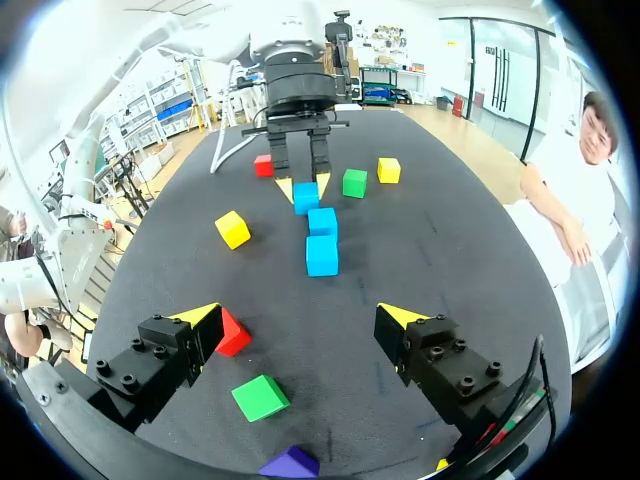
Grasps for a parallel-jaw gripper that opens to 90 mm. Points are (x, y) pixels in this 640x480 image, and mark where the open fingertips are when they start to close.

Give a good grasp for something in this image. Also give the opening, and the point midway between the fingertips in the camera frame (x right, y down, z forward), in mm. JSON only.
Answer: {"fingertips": [[372, 174], [402, 175]], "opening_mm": 52, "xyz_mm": [132, -93, 315]}

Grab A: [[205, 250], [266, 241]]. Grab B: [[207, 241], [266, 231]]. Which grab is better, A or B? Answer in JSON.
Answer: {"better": "B", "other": "slips"}

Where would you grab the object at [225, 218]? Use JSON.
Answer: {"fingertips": [[217, 246], [251, 224]]}

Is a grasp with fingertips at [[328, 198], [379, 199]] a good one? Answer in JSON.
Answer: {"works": false, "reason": "slips"}

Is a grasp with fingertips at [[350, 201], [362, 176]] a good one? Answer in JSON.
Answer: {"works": true}

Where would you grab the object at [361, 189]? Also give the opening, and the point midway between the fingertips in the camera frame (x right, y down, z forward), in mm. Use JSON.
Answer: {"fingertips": [[338, 184], [372, 190]], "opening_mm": 53, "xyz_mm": [72, -66, 300]}

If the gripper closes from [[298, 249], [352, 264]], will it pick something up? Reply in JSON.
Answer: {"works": true}

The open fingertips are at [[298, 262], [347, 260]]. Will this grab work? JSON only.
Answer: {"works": true}

